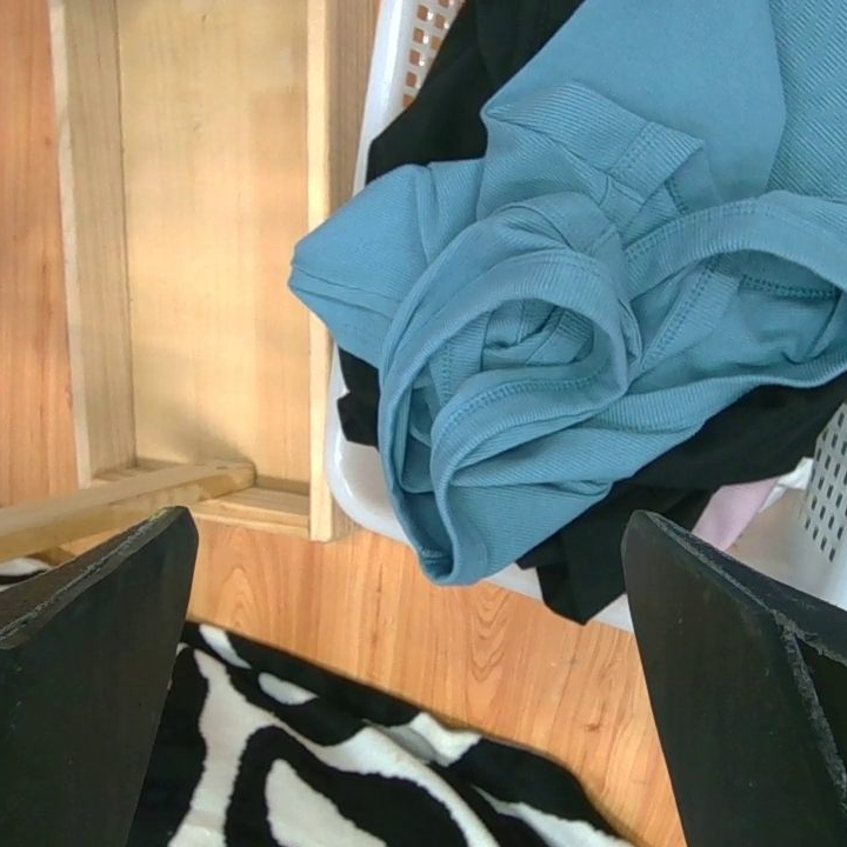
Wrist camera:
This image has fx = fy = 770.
in this photo, which way does the white basket near (812, 542) have to slide to end up at the blue garment near (577, 284): right or left? left
To put the blue garment near (577, 284) at the white basket near (812, 542), which way in the frame must it move? Answer with up or down. down
